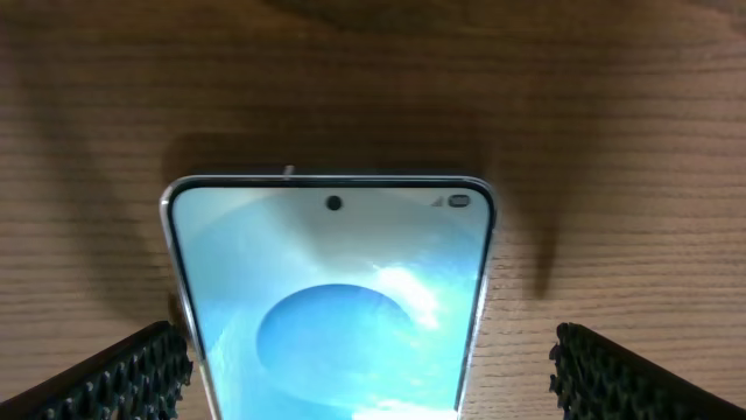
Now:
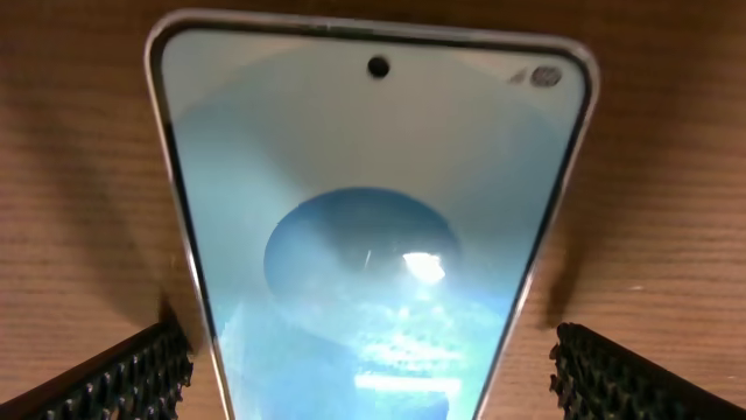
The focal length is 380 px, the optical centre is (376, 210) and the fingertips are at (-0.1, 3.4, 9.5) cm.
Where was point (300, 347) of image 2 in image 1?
[291, 410]
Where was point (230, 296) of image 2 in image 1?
[229, 369]
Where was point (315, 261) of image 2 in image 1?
[299, 342]
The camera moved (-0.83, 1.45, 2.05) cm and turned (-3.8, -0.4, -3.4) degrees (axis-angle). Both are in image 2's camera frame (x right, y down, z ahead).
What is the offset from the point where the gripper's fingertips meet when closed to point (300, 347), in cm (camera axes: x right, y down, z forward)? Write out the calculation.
In image 1: (291, 410)
Lens distortion: small
With the camera's turn undone = (291, 410) rotated by (3.8, 0.4, 3.4) degrees = (286, 374)
Shift in y = 374 - 347 = 27 px
Pixels from centre = 374 - 210 = 164 px
Depth = (focal length × move down - pixels from centre × move ahead) / shift = (380 × 1.45 - 164 × 2.05) / 27 = (551 - 336.2) / 27 = 214.8 / 27 = 8.0 cm
Right of the camera = (x - centre x) × depth / focal length = (300 - 376) × 8.0 / 380 = -1.6 cm
Down from the camera = (y - centre y) × depth / focal length = (347 - 210) × 8.0 / 380 = 2.9 cm
From the fingertips = (right, down, depth) - fingertips = (-1.6, 2.9, 8.0) - (-0.1, 3.4, 9.5) = (-1.5, -0.5, -1.5) cm
Would the fingertips close on that exact spot? maybe
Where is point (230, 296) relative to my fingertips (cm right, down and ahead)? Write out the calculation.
In image 1: (229, 369)
Lens distortion: small
With the camera's turn undone = (229, 369) rotated by (3.8, 0.4, 3.4) degrees = (227, 331)
Shift in y = 331 - 296 = 35 px
Pixels from centre = 331 - 210 = 121 px
Depth = (focal length × move down - pixels from centre × move ahead) / shift = (380 × 1.45 - 121 × 2.05) / 35 = (551 - 248.05) / 35 = 302.95 / 35 = 8.7 cm
Right of the camera = (x - centre x) × depth / focal length = (230 - 376) × 8.7 / 380 = -3.3 cm
Down from the camera = (y - centre y) × depth / focal length = (296 - 210) × 8.7 / 380 = 2.0 cm
From the fingertips = (right, down, depth) - fingertips = (-3.3, 2.0, 8.7) - (-0.1, 3.4, 9.5) = (-3.2, -1.4, -0.8) cm
Would the fingertips close on that exact spot? maybe
